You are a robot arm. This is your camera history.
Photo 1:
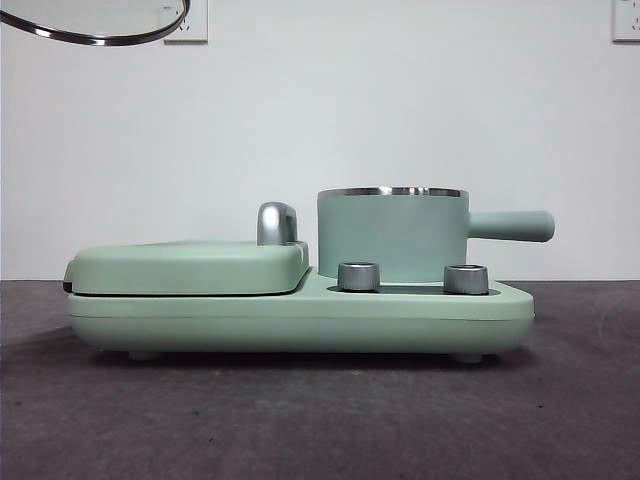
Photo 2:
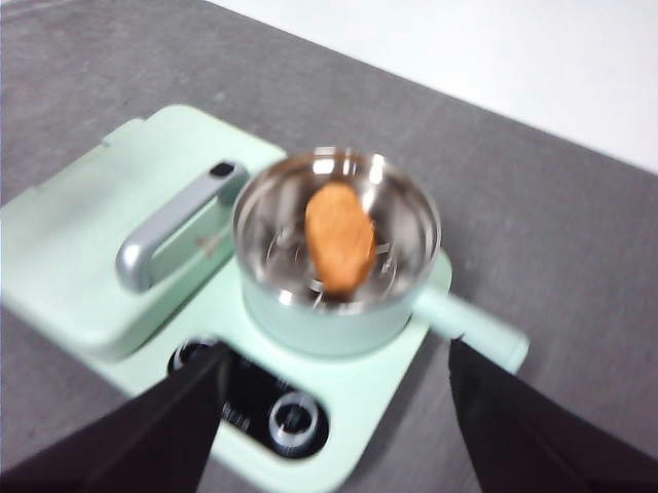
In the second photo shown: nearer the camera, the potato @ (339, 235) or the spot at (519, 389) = The spot at (519, 389).
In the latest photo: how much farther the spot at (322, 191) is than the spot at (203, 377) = 26.7 cm.
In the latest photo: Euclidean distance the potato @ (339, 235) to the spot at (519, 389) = 24.9 cm.
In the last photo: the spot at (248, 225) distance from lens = 35.2 cm.
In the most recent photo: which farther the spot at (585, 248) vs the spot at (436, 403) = The spot at (585, 248).
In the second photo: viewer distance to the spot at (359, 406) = 34.7 cm.
